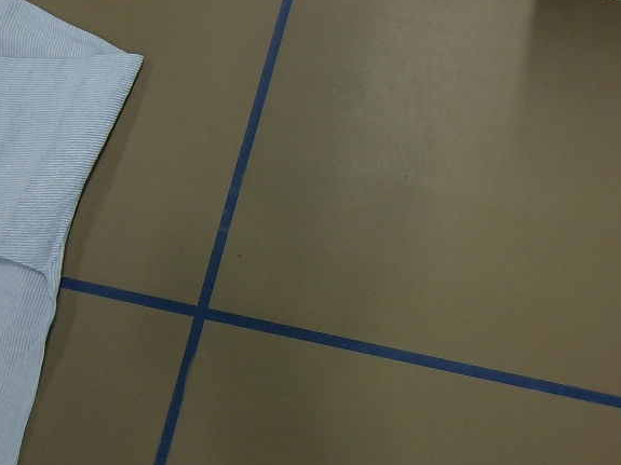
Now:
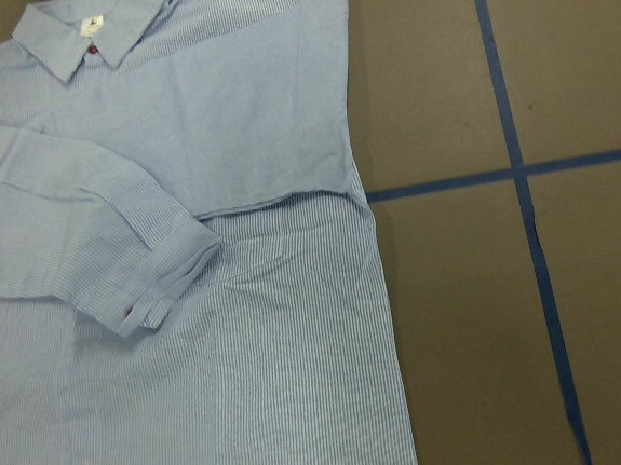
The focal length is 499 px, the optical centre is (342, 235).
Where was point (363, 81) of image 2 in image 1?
[112, 166]
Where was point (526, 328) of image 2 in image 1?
[140, 453]
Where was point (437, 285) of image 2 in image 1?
[87, 388]
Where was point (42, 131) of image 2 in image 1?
out of view
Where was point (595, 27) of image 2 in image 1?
[327, 205]
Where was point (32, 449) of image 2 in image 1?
out of view
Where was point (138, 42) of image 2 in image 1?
out of view
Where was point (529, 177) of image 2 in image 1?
[207, 321]
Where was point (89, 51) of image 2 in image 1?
out of view
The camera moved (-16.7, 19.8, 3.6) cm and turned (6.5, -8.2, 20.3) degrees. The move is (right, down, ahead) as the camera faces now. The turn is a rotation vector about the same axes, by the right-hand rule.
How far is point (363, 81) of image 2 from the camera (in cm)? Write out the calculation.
In image 1: (112, 166)
Lens distortion: small
Corrected for the turn = (112, 166) rotated by (-6.5, 8.2, -20.3) degrees = (193, 291)
Disparity in y = 291 - 81 = 210 px
Pixels from centre = 291 - 235 = 56 px
Depth = (focal length * move down - pixels from centre * move ahead) / disparity = (499 * 19.8 - 56 * 3.6) / 210 = (9880.2 - 201.6) / 210 = 9678.6 / 210 = 46.1 cm
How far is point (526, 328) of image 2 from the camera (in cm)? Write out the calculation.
In image 1: (140, 453)
Lens distortion: small
Corrected for the turn = (140, 453) rotated by (-6.5, 8.2, -20.3) degrees = (306, 561)
Disparity in y = 561 - 328 = 233 px
Pixels from centre = 561 - 235 = 326 px
Depth = (focal length * move down - pixels from centre * move ahead) / disparity = (499 * 19.8 - 326 * 3.6) / 233 = (9880.2 - 1173.6) / 233 = 8706.6 / 233 = 37.4 cm
